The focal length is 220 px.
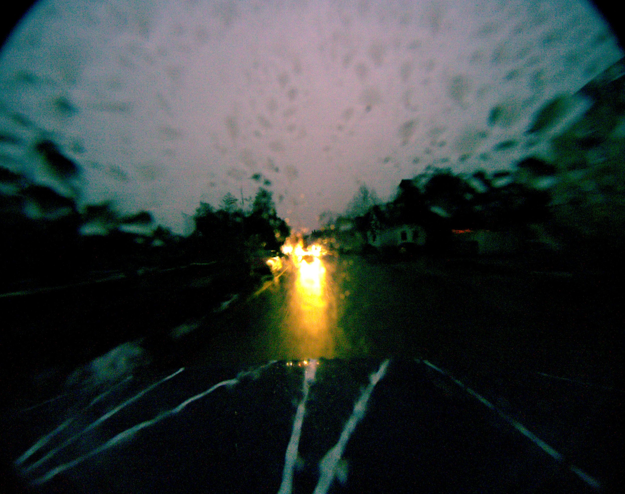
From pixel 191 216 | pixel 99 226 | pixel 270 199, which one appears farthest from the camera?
pixel 270 199

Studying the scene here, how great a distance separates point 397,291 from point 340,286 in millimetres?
2271

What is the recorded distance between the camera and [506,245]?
62.3ft

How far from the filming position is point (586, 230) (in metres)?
12.4

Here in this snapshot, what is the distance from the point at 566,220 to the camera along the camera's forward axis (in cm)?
1305

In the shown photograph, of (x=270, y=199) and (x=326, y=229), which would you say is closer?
(x=270, y=199)

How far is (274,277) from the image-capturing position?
1246 centimetres

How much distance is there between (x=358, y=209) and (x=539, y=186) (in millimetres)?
18374

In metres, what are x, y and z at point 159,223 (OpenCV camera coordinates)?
(-34.48, -5.75, 49.15)

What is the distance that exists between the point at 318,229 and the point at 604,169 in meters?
66.0

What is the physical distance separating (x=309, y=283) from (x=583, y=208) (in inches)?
557

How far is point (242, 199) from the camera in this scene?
20411 millimetres

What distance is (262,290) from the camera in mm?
8665

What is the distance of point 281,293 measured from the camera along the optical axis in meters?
8.14

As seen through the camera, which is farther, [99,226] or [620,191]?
[99,226]

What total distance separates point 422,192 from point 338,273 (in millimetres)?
13244

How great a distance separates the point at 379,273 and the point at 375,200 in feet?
71.3

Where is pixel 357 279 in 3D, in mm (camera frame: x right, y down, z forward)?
(2253, 1532, 11182)

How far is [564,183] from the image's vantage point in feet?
42.9

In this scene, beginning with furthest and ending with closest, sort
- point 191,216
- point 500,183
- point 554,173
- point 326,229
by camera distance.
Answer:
point 326,229, point 191,216, point 500,183, point 554,173

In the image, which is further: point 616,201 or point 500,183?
point 500,183

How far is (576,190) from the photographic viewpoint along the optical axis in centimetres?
1244

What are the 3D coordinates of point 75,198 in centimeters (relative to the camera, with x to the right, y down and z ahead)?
(-730, -156, 672)
